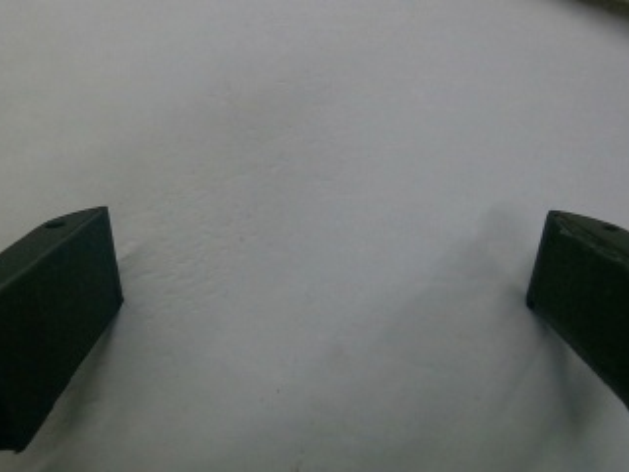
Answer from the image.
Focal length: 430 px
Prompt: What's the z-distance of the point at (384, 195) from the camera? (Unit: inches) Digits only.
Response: 4.4

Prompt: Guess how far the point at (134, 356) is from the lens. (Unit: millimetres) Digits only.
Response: 90

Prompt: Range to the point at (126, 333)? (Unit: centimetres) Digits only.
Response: 9.2

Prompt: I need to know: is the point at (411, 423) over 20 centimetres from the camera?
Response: No

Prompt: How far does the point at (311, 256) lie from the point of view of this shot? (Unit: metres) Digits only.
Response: 0.102

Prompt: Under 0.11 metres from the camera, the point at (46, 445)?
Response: Yes

